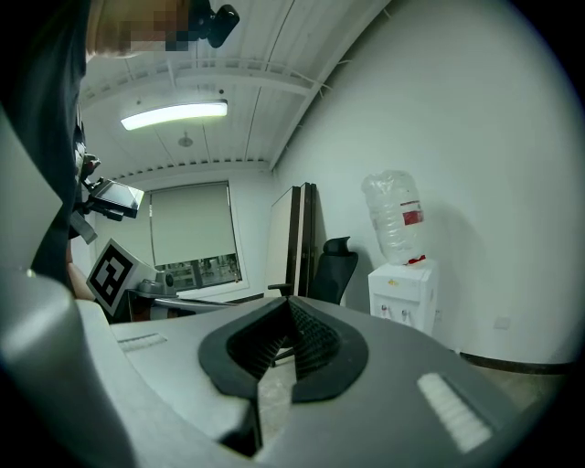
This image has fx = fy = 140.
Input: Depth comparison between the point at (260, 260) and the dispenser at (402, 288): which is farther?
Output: The point at (260, 260)
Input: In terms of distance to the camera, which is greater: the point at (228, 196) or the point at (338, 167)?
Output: The point at (228, 196)
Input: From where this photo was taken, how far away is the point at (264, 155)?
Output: 2.6 m
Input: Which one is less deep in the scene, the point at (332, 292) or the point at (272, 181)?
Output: The point at (332, 292)
